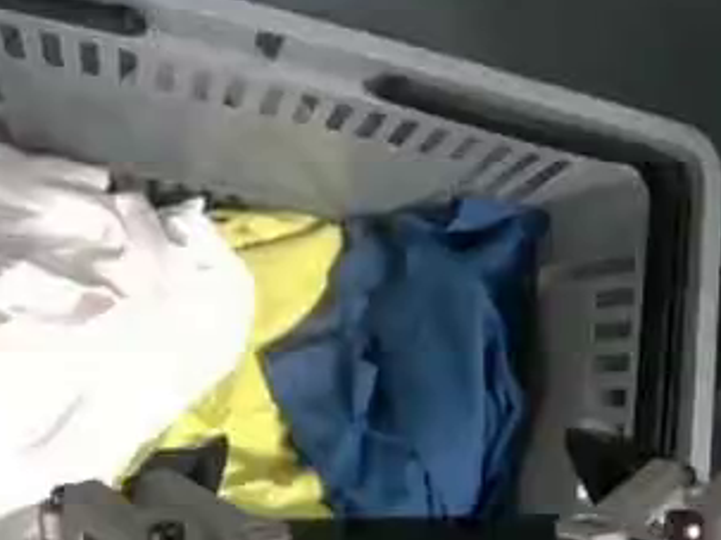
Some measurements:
State how much farther from the camera the yellow cloth located at 239,388 is than the white cloth located at 24,353. In metres, please. Tell me briefly. I'd say 0.064 metres.
Estimate depth: the blue cloth located at 417,353. In metres, please. Tell me briefly. Somewhere near 0.432 metres.
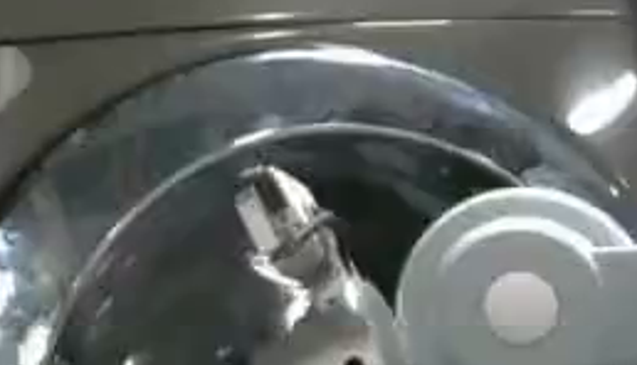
State how much farther from the camera the surface at 191,92 is than the surface at 556,321. In metres, please. Tell me briefly. I'd say 0.225 metres.
Estimate depth: the door located at 85,242. In metres, please. Tell me briefly. Somewhere near 0.458 metres.
